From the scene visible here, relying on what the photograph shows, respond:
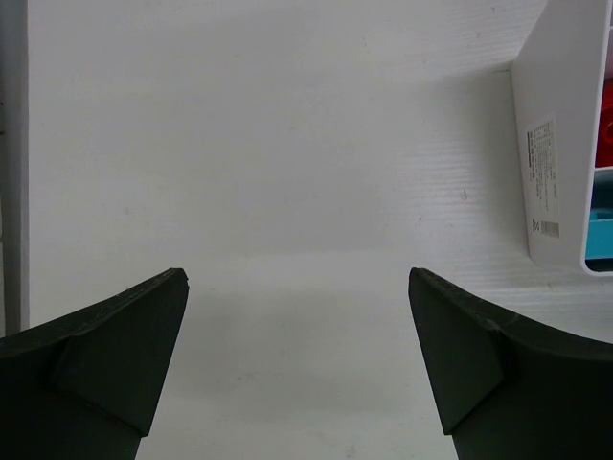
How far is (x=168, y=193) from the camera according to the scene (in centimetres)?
30.4

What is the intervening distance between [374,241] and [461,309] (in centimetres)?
16.9

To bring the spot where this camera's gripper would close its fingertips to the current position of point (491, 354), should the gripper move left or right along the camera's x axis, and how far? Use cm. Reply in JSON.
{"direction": "right", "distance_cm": 4.6}

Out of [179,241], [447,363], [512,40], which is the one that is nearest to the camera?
[447,363]

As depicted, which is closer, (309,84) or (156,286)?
(156,286)

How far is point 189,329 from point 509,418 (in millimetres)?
262

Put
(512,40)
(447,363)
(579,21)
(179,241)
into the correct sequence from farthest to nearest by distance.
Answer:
(179,241) > (512,40) > (579,21) > (447,363)

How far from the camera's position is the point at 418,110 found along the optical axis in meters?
0.26

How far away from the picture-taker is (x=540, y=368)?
0.214 ft

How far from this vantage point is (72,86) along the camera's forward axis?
1.075ft

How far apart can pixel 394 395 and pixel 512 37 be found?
0.26 meters

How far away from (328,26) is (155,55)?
146 mm

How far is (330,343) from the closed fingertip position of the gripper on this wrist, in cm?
13.9

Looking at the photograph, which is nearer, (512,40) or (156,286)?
(156,286)

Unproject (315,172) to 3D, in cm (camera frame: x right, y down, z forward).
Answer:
(0.5, -4.7, 27.9)

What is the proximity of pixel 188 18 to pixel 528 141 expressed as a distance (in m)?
0.28

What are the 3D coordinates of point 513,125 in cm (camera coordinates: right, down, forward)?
(13.8, -7.4, 25.0)

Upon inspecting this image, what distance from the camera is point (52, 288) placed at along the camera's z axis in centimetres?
32.6

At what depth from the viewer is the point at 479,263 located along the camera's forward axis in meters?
0.25

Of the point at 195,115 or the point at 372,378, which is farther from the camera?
the point at 195,115

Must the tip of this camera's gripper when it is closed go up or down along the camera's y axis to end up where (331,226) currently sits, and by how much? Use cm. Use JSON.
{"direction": "up", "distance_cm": 2.3}

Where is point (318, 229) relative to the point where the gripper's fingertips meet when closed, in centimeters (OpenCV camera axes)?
(1.3, -2.1, 12.7)

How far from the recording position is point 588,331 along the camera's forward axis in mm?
237

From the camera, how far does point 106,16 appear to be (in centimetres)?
32.3

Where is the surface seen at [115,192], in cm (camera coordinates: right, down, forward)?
(-16.4, -3.7, 31.5)

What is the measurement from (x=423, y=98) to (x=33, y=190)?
0.34 m

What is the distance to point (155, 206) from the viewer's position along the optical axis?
30.6 cm
